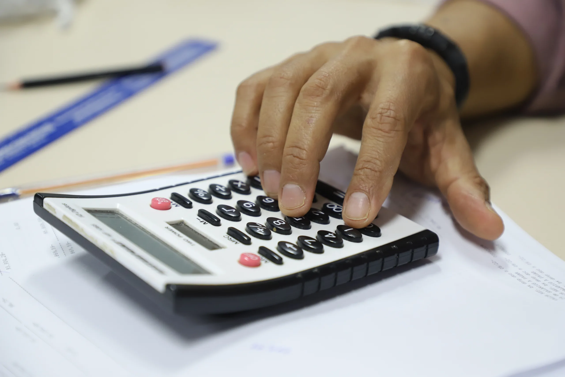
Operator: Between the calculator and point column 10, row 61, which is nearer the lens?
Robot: the calculator
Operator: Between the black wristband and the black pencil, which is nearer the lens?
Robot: the black wristband
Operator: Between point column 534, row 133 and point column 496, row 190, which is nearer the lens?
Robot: point column 496, row 190
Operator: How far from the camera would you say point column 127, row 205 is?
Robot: approx. 37 cm
